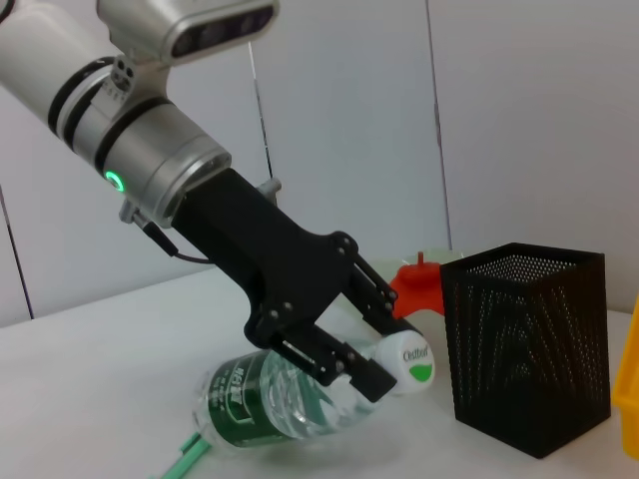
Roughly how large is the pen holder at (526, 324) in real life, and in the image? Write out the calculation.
Physical size ~ 13.8 cm
Edges: (522, 244), (530, 454)
Apparent size = sqrt((530 - 522)**2 + (454 - 244)**2) = 210 px
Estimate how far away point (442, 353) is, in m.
0.488
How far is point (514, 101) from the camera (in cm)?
59.6
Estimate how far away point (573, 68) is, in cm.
53.9
